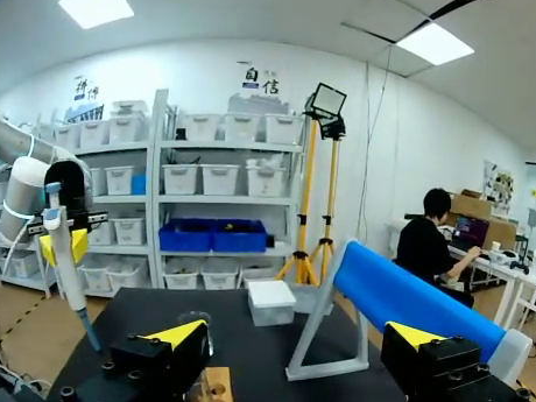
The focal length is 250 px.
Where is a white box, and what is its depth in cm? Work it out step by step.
Position in the image: (270, 297)
Endpoints: (249, 304), (295, 301)
Apparent span = sqrt((295 - 249)**2 + (304 - 301)**2) = 46 px
Real span ~ 10.9 cm
Depth = focal length * real span / apparent span = 250 * 10.9 / 46 = 59.2 cm
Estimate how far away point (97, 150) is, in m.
1.390
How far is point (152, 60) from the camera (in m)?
1.691
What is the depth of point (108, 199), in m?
1.524
